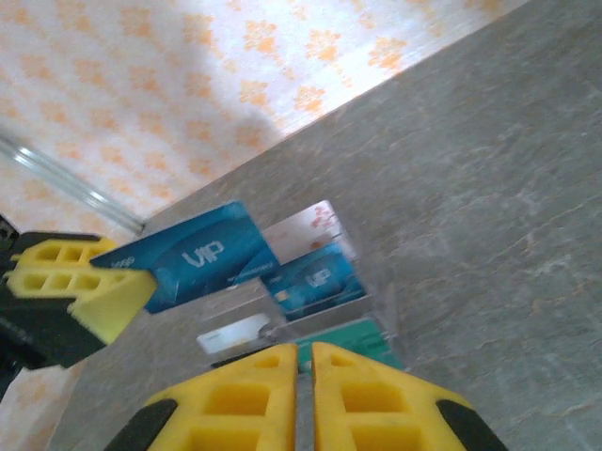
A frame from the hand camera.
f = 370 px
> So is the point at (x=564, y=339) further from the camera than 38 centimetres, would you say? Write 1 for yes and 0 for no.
0
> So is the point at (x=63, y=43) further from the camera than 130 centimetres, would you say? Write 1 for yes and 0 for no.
0
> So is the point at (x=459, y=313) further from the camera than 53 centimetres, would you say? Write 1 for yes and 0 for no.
0
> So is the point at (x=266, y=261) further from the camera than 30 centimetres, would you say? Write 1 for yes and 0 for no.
0
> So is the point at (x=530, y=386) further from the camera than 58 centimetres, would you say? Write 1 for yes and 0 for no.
0
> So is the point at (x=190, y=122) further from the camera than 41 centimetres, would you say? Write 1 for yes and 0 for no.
1
